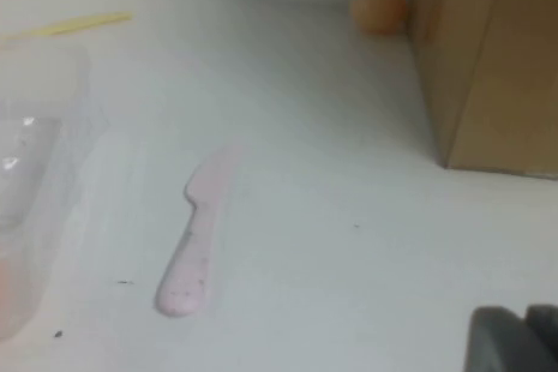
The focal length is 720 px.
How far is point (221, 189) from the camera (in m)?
0.45
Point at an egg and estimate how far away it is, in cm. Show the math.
Pixel: (378, 7)
Opposite edges: (351, 10), (407, 10)
Size in pixels = 407 - 351 = 56 px
Actual size ≈ 4.9 cm
Distance = focal length × actual size / size in pixels = 720 × 4.9 / 56 = 63.0 cm
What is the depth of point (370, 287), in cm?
38.1
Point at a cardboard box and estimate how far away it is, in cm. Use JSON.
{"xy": [522, 27], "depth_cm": 40.7}
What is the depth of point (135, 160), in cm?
47.0
